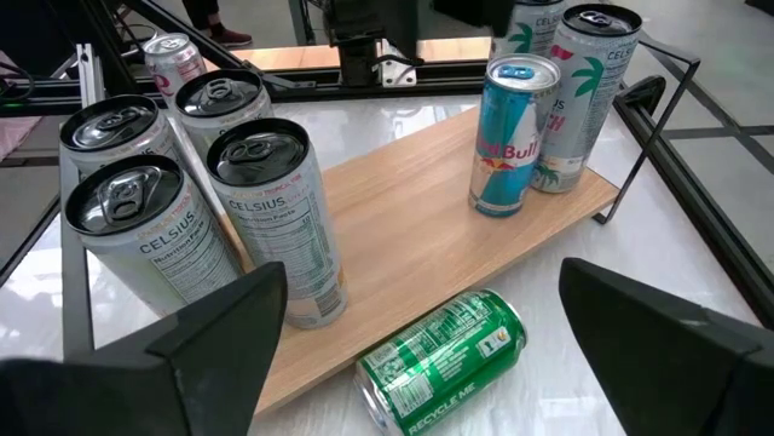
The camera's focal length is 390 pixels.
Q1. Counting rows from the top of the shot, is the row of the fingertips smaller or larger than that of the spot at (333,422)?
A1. smaller

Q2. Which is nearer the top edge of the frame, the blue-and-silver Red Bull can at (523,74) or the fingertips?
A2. the blue-and-silver Red Bull can at (523,74)

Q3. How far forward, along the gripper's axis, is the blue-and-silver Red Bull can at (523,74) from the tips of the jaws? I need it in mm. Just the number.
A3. 201

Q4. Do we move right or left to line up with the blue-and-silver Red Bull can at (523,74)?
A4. right

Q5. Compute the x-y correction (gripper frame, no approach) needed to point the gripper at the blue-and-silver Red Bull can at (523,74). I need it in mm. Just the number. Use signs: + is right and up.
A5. (90, 54)

